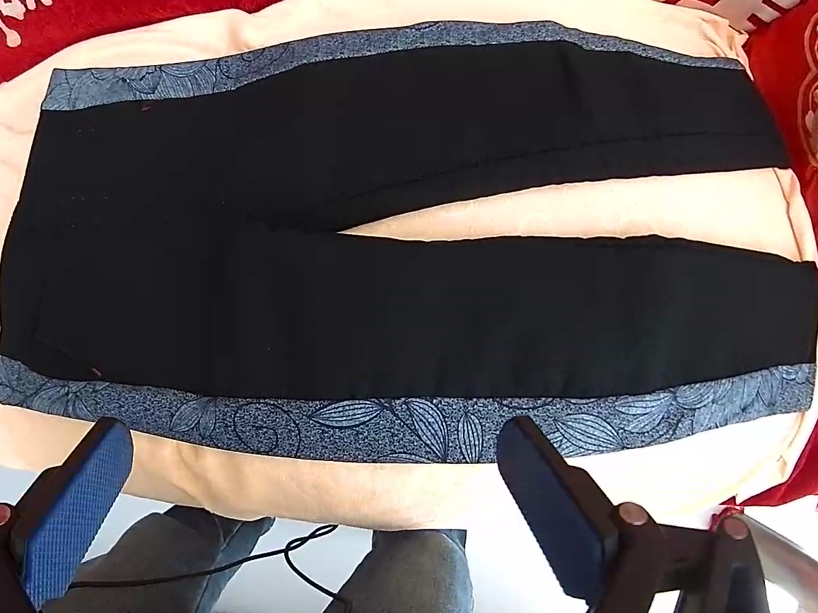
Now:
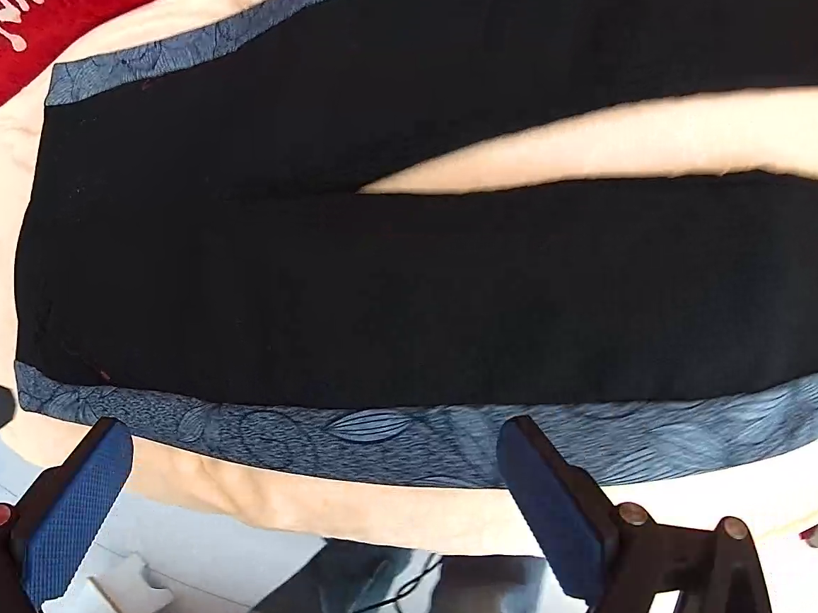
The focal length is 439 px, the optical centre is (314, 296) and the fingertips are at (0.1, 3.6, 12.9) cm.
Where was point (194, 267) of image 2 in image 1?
[195, 282]
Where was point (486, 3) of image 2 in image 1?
[461, 82]
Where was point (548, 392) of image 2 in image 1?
[484, 388]
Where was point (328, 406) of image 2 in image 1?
[314, 398]
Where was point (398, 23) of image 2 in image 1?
[385, 94]
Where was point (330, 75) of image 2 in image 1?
[324, 130]
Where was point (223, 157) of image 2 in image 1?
[224, 187]
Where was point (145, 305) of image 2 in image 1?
[146, 311]
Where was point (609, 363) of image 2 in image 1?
[528, 368]
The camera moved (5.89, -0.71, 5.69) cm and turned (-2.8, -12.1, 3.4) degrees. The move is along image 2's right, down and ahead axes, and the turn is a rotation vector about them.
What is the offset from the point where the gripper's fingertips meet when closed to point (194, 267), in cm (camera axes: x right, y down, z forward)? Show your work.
Match in image 1: (195, 282)
Lens distortion: small
Without the rotation = (195, 282) rotated by (2.8, 12.1, -3.4) degrees = (289, 265)
Disparity in x = 289 - 194 = 95 px
Pixels from centre = 289 - 314 = -25 px
Depth = (focal length * move right - pixels from centre * move ahead) / disparity = (439 * 5.89 - (-25) * 5.69) / 95 = (2585.71 - (-142.25)) / 95 = 2727.96 / 95 = 28.7 cm
Right of the camera ~ -8.1 cm
Down from the camera ~ -1.9 cm
Offset = (right, down, depth) - fingertips = (-8.1, -1.9, 28.7) - (0.1, 3.6, 12.9) = (-8.2, -5.5, 15.8) cm
Between the fingers? no
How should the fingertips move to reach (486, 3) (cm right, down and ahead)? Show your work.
Match in image 1: (461, 82)
Lens distortion: too large to triangulate
Estimated depth ~ 21.2 cm
Right of the camera ~ 10.7 cm
Down from the camera ~ -18.2 cm
Offset = (right, down, depth) - fingertips = (10.7, -18.2, 21.2) - (0.1, 3.6, 12.9) = (10.6, -21.8, 8.3) cm
Between the fingers? no
